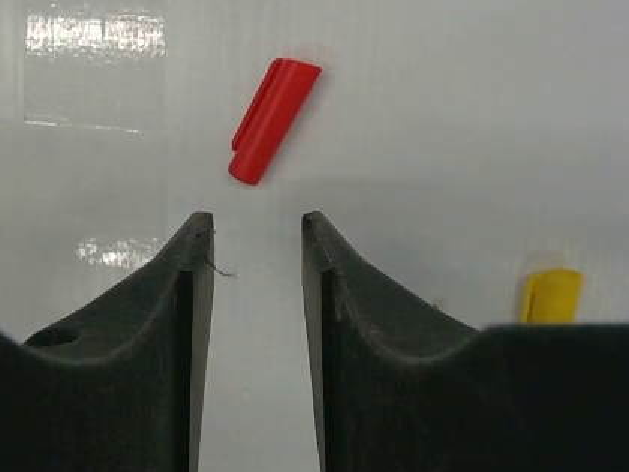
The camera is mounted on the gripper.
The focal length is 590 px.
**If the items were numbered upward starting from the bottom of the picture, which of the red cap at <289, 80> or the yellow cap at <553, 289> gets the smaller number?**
the yellow cap

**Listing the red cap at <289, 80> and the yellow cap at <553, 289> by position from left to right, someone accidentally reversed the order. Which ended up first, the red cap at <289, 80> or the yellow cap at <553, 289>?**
the yellow cap

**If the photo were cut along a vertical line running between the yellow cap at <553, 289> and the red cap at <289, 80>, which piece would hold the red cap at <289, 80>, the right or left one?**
left

